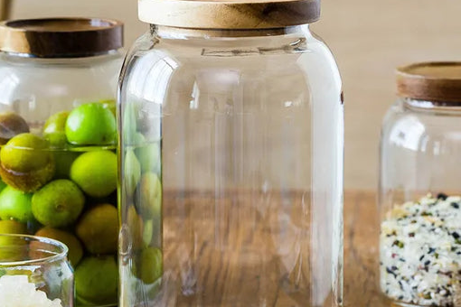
depth of the jar neck at <224, 32>
=> 35.9 inches
depth of the glass jar with green olives at <50, 143>
=> 41.6 inches
depth of the large clear glass jar at <230, 192>
=> 40.9 inches
